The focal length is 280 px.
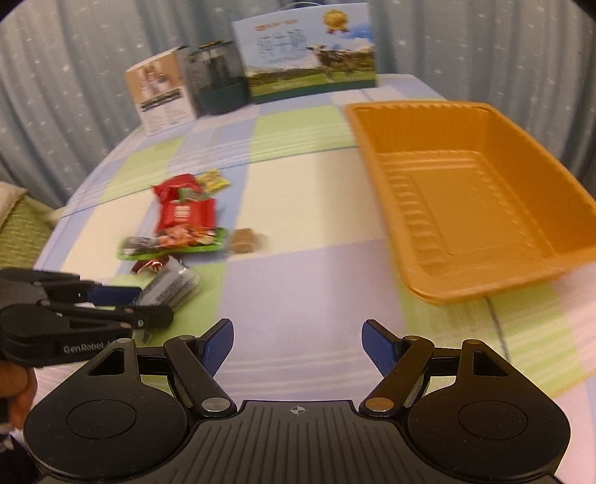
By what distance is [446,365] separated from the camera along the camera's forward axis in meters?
0.077

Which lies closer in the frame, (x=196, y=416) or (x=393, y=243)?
(x=196, y=416)

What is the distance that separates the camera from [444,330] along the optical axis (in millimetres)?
177

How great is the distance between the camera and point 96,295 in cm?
18.8

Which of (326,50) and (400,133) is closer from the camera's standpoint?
(400,133)

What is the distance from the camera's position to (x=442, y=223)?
0.241 m

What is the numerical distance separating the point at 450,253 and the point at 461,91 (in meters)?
0.771

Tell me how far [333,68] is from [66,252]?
60.8 centimetres

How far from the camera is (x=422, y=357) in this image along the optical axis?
0.251 feet

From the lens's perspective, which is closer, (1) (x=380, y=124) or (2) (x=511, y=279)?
(2) (x=511, y=279)

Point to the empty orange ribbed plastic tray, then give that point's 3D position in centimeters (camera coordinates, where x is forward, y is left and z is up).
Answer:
(495,209), at (24.0, -21.1, 5.2)

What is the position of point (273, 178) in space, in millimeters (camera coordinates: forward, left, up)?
(332, 30, 96)

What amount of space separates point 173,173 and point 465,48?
2.774ft

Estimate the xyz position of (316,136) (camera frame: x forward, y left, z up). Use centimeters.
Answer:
(38.5, -2.6, 17.8)

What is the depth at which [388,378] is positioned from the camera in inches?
2.65

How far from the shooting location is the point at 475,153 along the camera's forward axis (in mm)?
305

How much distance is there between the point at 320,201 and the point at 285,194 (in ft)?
0.142

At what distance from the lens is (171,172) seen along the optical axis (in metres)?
0.403
